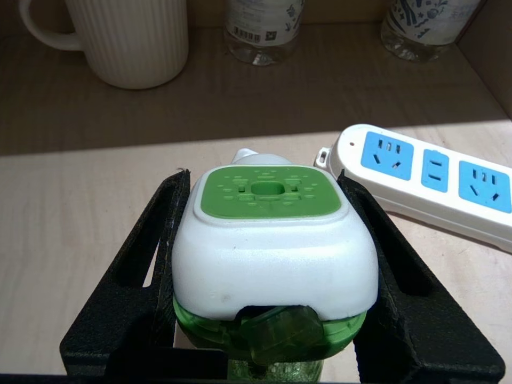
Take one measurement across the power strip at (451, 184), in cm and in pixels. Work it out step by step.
True span ≈ 5.4 cm
Opposite edges: (439, 227), (461, 154)
Span in the image = √((461 - 439)² + (227 - 154)²) = 76 px
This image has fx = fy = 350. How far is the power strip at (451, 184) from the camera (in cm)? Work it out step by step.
Depth = focal length × true span / span in the image = 350 × 5.4 / 76 = 24.9 cm
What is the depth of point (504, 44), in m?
0.302
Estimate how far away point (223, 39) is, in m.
0.337
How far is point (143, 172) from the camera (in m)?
0.256
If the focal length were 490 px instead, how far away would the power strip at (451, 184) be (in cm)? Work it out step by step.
Depth = focal length × true span / span in the image = 490 × 5.4 / 76 = 34.8 cm
